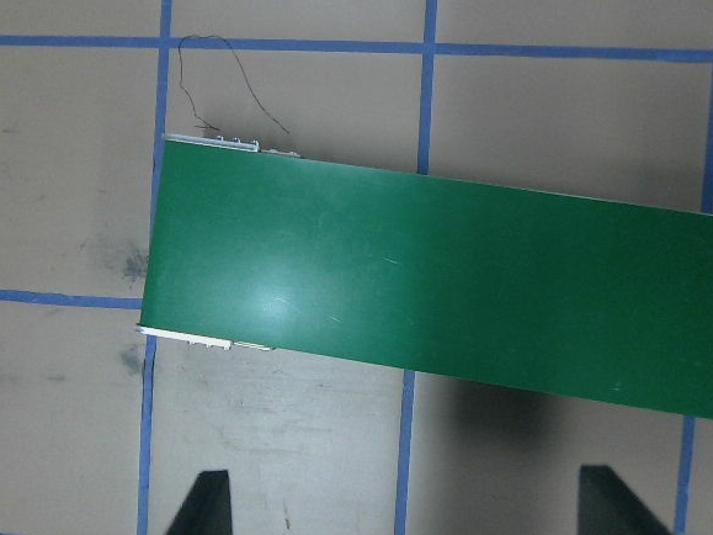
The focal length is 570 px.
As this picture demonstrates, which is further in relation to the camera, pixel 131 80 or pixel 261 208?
pixel 131 80

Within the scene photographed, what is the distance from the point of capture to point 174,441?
1.745 ft

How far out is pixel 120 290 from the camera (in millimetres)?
534

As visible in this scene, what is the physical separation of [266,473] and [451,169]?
12.75 inches

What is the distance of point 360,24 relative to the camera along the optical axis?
0.509m

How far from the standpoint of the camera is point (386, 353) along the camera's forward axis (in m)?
0.439

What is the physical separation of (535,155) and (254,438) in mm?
358

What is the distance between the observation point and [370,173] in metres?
0.443

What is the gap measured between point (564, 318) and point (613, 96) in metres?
0.205

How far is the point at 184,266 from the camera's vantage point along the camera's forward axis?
0.451 metres

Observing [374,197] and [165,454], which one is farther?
[165,454]

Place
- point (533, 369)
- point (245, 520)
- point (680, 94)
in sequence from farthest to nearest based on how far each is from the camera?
point (245, 520)
point (680, 94)
point (533, 369)

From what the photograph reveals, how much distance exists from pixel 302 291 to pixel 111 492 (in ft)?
0.945

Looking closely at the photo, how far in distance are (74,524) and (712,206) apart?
0.649m

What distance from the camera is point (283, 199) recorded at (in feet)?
1.466

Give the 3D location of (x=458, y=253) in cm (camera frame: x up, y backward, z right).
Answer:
(1.1, -43.8, 7.9)

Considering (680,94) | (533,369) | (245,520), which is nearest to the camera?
(533,369)

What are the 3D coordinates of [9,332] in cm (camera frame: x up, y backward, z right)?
(-6.2, -54.5, -33.3)

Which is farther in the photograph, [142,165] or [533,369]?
[142,165]

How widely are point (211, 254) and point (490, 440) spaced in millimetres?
291

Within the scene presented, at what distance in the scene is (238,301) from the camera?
17.61 inches

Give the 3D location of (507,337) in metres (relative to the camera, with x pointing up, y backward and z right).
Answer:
(-0.053, -0.434, 0.115)

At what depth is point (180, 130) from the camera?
52.6cm
